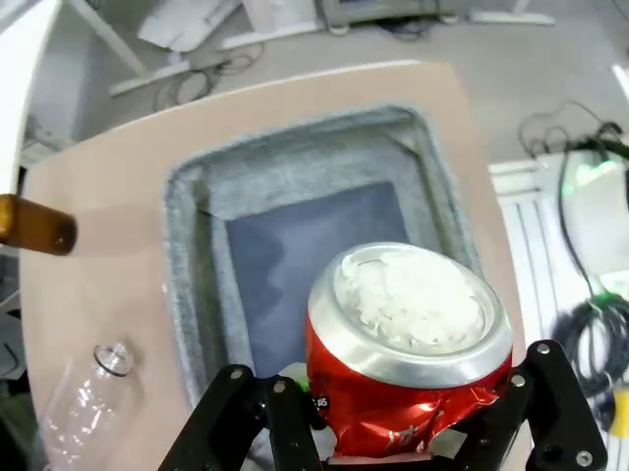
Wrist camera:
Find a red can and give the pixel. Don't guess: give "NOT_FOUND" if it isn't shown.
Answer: <408, 325>
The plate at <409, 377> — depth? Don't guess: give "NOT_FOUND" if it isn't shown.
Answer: NOT_FOUND
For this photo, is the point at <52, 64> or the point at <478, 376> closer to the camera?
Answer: the point at <478, 376>
